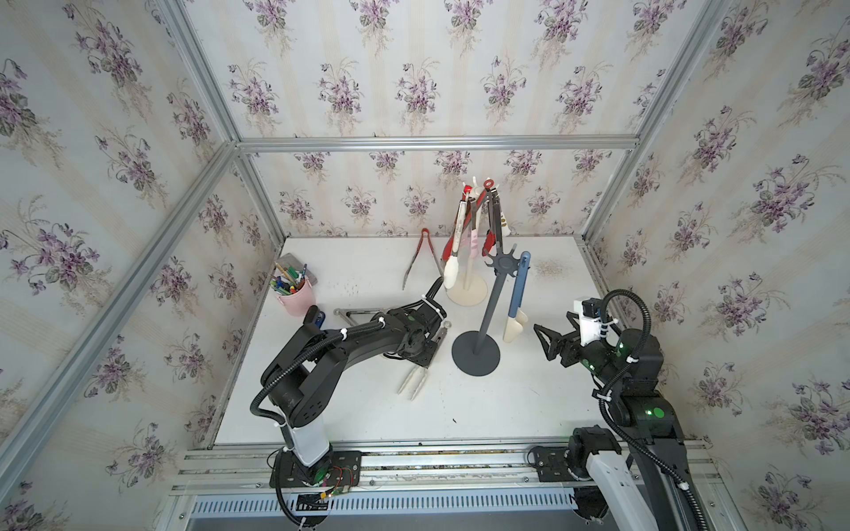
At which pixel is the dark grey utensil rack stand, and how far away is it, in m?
(476, 353), 0.927 m
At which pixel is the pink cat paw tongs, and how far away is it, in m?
(473, 221), 0.774 m
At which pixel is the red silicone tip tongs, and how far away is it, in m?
(489, 239), 0.890 m
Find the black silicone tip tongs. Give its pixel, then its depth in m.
(493, 203), 0.772 m
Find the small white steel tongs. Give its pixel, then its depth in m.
(505, 232), 0.874 m
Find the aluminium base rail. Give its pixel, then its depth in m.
(494, 481), 0.739 m
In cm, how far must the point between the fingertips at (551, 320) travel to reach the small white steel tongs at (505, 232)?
26.7
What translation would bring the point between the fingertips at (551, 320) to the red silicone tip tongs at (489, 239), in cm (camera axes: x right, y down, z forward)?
-10.8, -19.6, 15.8
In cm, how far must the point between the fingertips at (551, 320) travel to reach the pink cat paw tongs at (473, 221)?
29.0
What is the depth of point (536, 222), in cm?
124.6
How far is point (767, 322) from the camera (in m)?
0.657
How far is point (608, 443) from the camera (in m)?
0.655
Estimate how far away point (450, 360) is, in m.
0.922
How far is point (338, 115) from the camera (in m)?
0.932
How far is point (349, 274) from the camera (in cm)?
113.8
